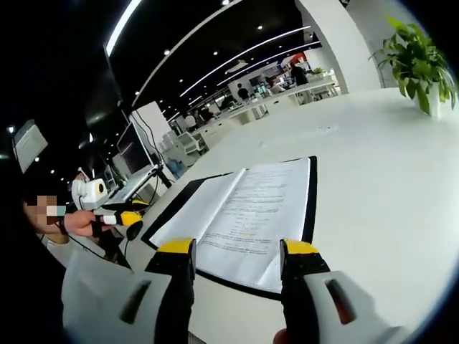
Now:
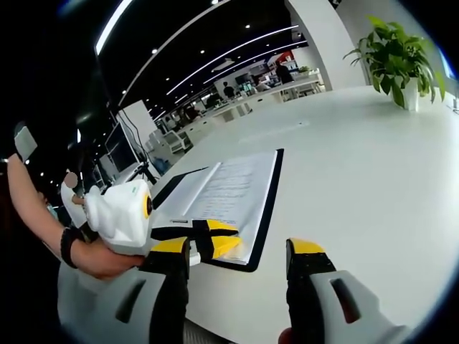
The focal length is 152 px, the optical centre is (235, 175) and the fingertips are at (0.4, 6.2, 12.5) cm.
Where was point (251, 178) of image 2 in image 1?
[285, 190]
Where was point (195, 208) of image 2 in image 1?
[219, 222]
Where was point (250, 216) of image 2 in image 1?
[288, 236]
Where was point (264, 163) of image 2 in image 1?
[297, 172]
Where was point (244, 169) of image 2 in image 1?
[275, 179]
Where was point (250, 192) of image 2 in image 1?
[285, 206]
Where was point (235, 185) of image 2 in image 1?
[266, 198]
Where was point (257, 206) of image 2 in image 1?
[295, 223]
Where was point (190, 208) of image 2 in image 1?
[213, 222]
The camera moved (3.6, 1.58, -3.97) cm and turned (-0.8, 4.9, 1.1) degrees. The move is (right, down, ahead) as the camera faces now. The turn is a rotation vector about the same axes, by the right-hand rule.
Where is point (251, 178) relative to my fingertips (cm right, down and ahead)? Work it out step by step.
In image 1: (285, 190)
Lens distortion: too large to triangulate
Depth by eye ≈ 32.9 cm
Right of the camera ≈ 3.4 cm
Down from the camera ≈ 0.8 cm
Offset = (right, down, depth) - fingertips = (3.4, 0.8, 32.9) - (0.4, 6.2, 12.5) = (3.0, -5.4, 20.4) cm
Would closing now pinch that exact spot? no
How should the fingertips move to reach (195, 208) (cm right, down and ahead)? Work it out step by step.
In image 1: (219, 222)
Lens distortion: small
With the camera's turn undone = (219, 222) rotated by (0.8, -4.9, -1.1) degrees = (207, 221)
Disparity in y = 221 - 208 = 13 px
Pixels from centre = 221 - 175 = 46 px
Depth = (focal length * move down - pixels from centre * move ahead) / disparity = (152 * 1.58 - 46 * (-3.97)) / 13 = (240.16 - (-182.62)) / 13 = 422.78 / 13 = 32.5 cm
Right of the camera ≈ -9.0 cm
Down from the camera ≈ 7.3 cm
Offset = (right, down, depth) - fingertips = (-9.0, 7.3, 32.5) - (0.4, 6.2, 12.5) = (-9.4, 1.1, 20.0) cm
Would closing now pinch that exact spot? no
